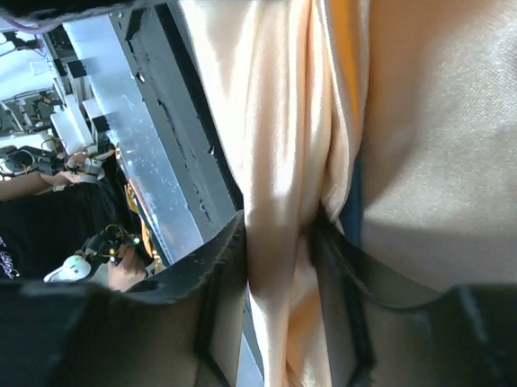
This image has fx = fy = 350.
What's the z-distance of the cloth near (450, 46) from the camera? No need to be exact.
77 mm

how far left-right is the cloth near (450, 46) relative to the hand
No need to be exact.
38 mm to the right

